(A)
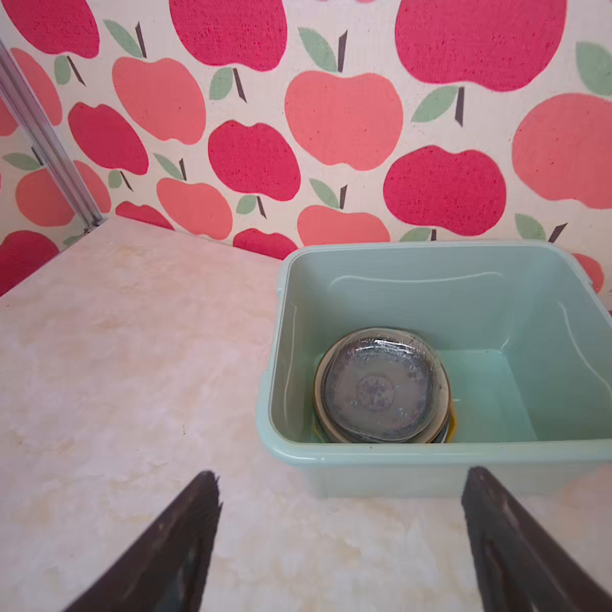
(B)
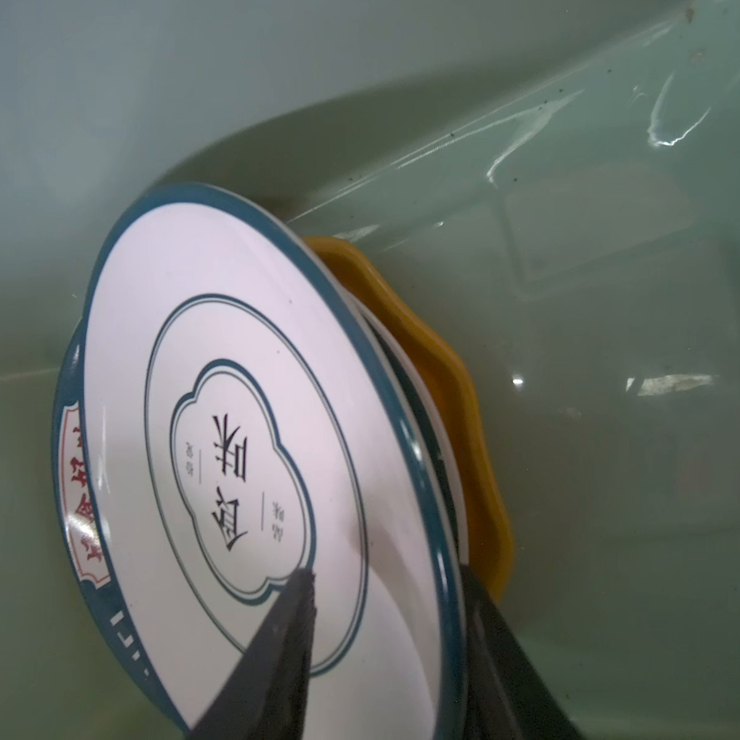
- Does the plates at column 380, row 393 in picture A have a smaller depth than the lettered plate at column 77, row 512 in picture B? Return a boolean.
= false
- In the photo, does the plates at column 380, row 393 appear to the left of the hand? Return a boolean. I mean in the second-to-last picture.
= false
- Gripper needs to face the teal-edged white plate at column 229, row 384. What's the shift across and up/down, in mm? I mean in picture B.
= left by 45 and up by 22
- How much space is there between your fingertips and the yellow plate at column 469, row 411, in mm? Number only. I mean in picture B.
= 54
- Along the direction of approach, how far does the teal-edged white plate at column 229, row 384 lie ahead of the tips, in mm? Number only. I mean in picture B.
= 50
